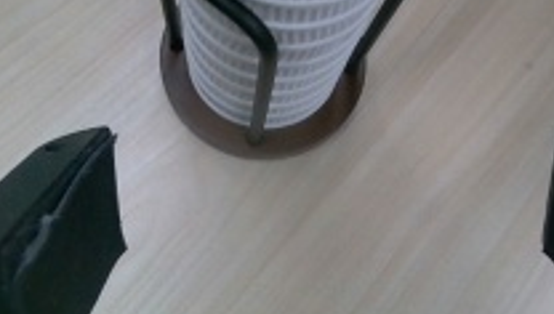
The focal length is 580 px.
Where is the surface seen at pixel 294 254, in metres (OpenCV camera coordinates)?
(0.008, 0.048, 0.290)

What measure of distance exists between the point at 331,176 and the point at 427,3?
12.0cm

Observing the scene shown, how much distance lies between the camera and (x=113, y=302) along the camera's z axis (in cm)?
27.4

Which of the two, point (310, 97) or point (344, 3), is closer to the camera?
point (344, 3)

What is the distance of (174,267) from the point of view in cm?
28.1

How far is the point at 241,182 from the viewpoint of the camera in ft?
0.97

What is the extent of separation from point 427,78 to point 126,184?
0.17 metres

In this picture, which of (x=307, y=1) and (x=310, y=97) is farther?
(x=310, y=97)

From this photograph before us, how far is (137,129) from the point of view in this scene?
294 millimetres

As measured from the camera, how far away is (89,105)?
29.4 cm

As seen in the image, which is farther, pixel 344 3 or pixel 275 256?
pixel 275 256

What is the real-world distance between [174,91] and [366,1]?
132mm

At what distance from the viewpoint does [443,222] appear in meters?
0.30

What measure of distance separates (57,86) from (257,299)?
0.15 meters

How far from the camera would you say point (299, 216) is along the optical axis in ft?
0.97

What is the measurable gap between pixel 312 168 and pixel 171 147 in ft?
0.24

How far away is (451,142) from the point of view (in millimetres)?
314

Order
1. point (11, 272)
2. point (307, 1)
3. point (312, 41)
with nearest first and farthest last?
point (11, 272)
point (307, 1)
point (312, 41)

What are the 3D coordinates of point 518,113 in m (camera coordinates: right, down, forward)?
(0.135, -0.025, 0.323)

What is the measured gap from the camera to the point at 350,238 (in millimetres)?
295

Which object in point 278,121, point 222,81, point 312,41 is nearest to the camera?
point 312,41

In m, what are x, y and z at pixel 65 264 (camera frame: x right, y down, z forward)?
(-0.029, 0.015, 0.079)

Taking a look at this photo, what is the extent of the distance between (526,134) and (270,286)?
0.16 meters
